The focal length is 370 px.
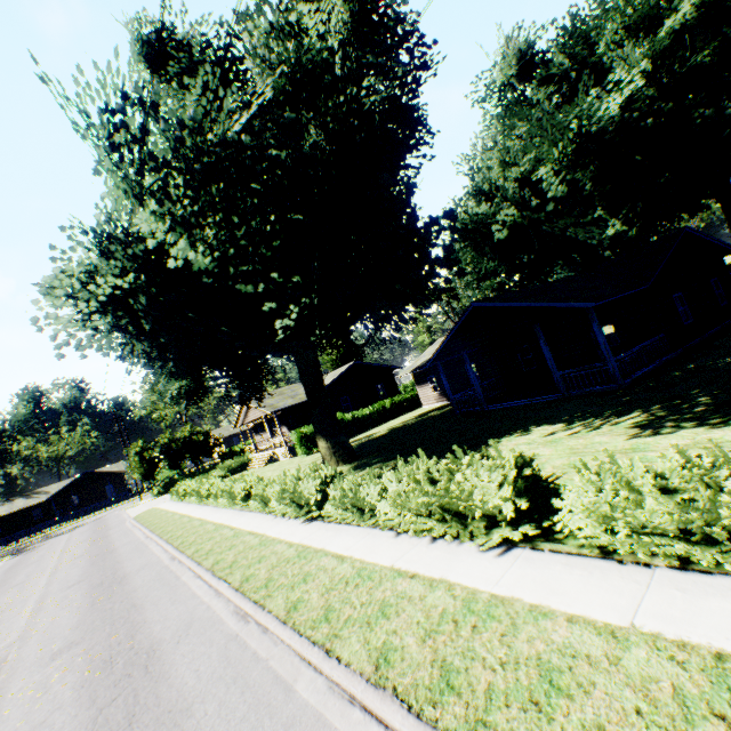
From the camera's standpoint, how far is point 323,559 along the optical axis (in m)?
8.35

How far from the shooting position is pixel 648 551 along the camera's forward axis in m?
4.80

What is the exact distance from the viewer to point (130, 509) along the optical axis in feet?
126

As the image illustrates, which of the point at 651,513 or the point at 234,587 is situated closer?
the point at 651,513

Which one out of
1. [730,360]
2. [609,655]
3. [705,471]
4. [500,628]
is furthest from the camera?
[730,360]

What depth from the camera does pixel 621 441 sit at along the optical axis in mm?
9211

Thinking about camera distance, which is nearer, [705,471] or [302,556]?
[705,471]

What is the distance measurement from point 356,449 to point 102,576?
1392 centimetres

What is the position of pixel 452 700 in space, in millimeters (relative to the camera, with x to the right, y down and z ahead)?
(895, 3434, 3744)

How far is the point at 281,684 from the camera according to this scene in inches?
198

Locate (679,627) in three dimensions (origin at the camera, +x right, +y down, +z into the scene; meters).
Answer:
(3.14, 2.62, 3.66)

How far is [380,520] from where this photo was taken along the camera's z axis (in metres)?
8.80

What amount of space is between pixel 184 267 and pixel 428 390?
2283 centimetres

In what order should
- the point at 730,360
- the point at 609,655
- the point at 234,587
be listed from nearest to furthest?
the point at 609,655 → the point at 234,587 → the point at 730,360

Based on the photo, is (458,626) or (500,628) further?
(458,626)

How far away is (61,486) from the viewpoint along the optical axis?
65000 mm

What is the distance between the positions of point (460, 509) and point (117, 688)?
6765 millimetres

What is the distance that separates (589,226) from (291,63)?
85.2 ft

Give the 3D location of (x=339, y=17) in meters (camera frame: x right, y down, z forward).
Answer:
(-0.81, -10.91, 11.46)

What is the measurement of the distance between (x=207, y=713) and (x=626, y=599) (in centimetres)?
562

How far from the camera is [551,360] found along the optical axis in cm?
1683

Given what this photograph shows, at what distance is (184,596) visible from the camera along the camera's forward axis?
30.9 ft

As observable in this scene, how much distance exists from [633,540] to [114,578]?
16.6 meters
